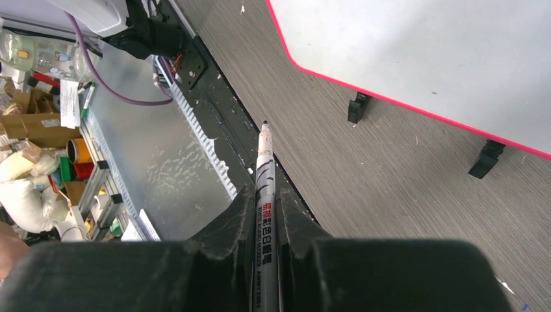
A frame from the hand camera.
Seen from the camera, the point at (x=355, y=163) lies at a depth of 15 inches.
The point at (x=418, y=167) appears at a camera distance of 13 inches.
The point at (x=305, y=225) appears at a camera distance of 4 inches.
